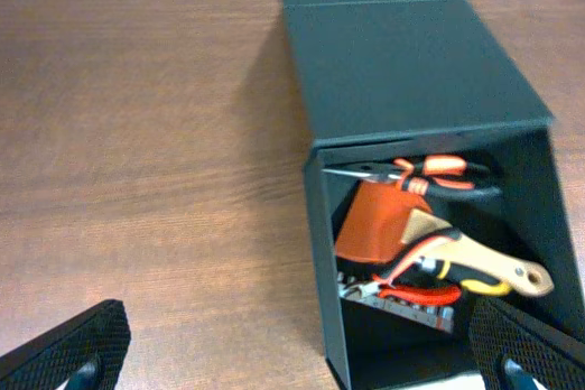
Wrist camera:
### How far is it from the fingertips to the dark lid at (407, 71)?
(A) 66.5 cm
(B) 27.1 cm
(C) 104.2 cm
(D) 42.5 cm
B

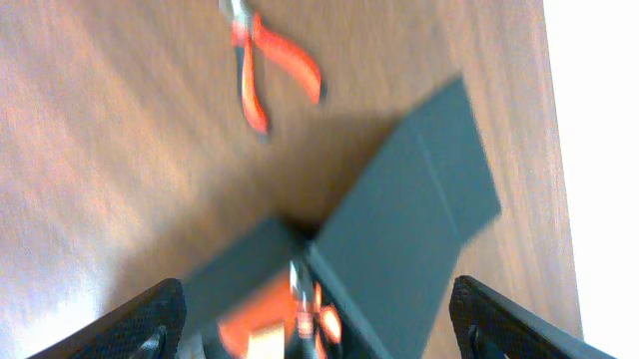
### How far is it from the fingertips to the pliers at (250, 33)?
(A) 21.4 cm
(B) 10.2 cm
A

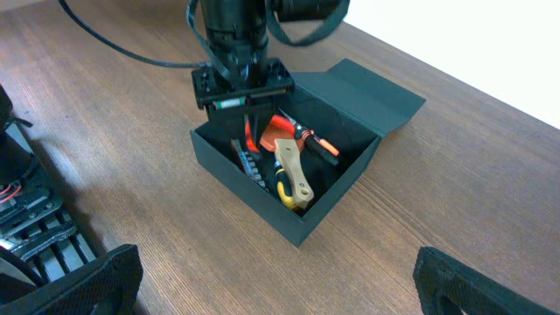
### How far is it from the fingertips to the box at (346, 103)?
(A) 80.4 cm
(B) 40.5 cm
B

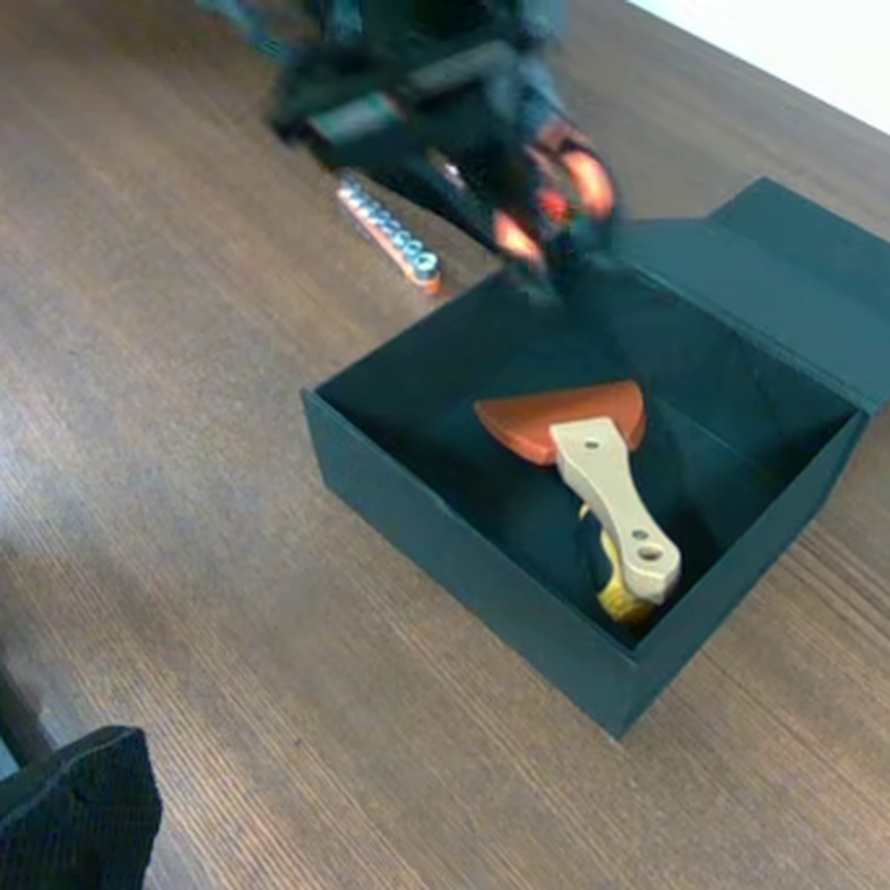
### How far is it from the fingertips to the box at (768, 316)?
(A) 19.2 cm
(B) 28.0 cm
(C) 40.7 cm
C

